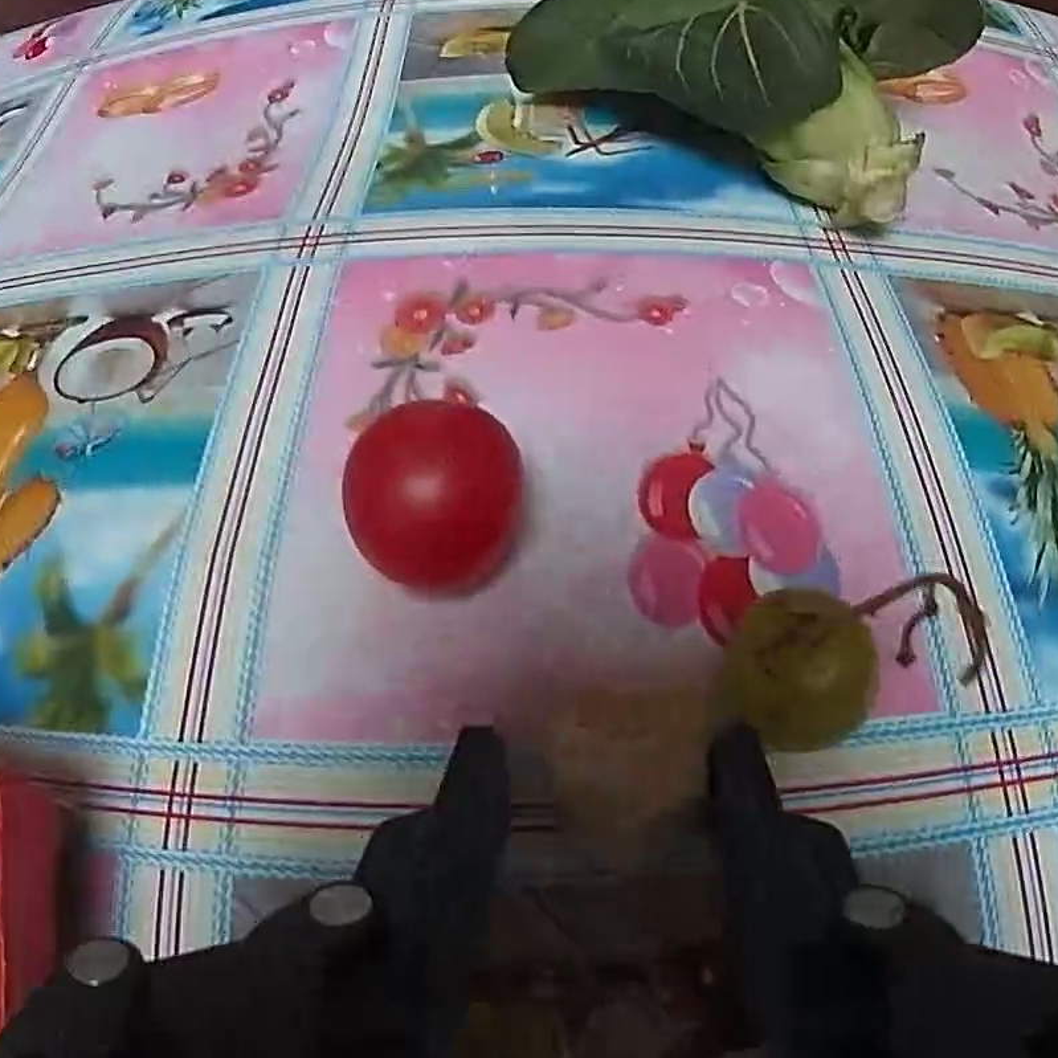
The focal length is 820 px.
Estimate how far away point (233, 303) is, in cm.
18.1
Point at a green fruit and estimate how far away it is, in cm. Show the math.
Location: (804, 673)
Opposite edges: (801, 588), (801, 750)
Apparent size = 750 - 588 = 162 px
Actual size ≈ 2.6 cm
Depth = focal length · actual size / apparent size = 820 · 2.6 / 162 = 13.2 cm
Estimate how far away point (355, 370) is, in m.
0.171
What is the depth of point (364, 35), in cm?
25.1
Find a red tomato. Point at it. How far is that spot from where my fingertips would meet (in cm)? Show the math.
Where the fingertips would meet: at (603, 754), depth ≈ 13.1 cm
Red tomato: at (436, 470), depth ≈ 12.6 cm
Ahead = object depth - fingertip depth = 12.6 - 13.1 = -0.5 cm
Right of the fingertips ≈ -2.6 cm
Down from the fingertips ≈ -4.6 cm
Straight-line distance = √(ahead² + right² + down²) = √((-0.5)² + (-2.6)² + (-4.6)²) = 5.3 cm
